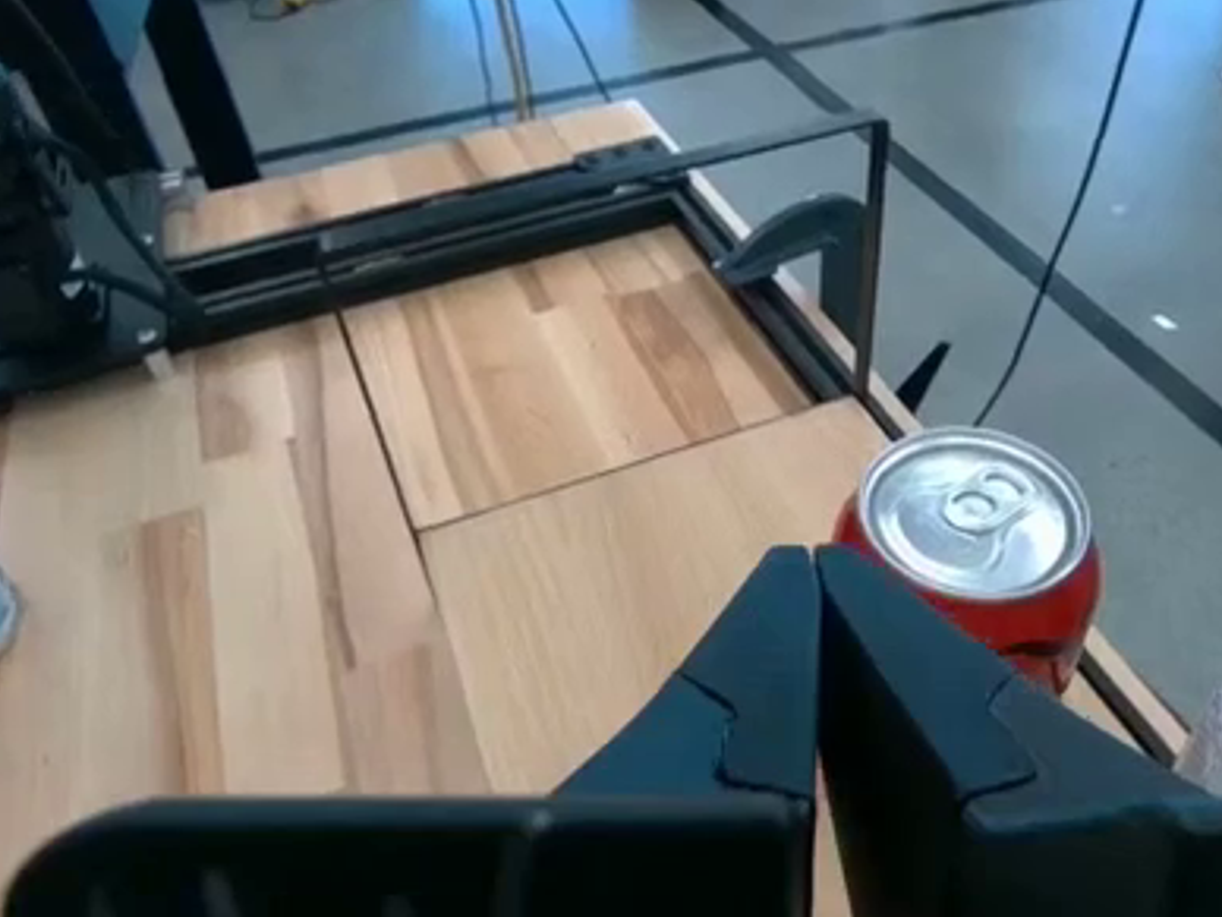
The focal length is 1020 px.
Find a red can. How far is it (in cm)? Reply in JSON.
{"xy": [974, 549], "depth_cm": 23.4}
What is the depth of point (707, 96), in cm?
277.8
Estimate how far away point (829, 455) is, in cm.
43.1
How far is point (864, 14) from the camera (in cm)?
317.8
